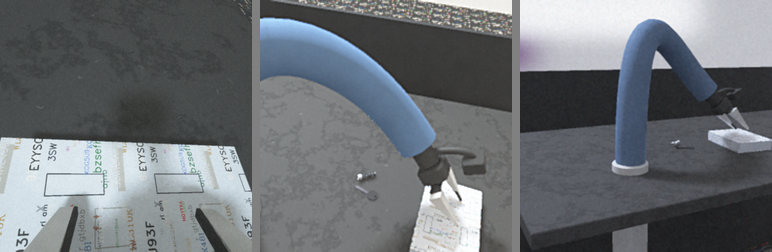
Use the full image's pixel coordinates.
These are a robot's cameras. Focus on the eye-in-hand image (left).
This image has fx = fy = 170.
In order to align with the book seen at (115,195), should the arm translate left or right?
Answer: left
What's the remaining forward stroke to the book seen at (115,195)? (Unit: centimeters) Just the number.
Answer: 1.7
